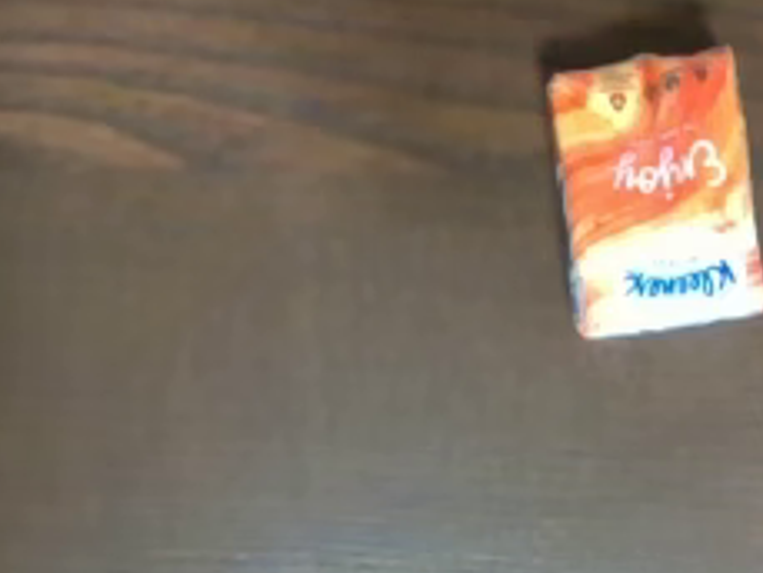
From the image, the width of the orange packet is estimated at 2.0 in.
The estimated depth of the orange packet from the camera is 11.6 in.
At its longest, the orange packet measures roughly 2.9 in.
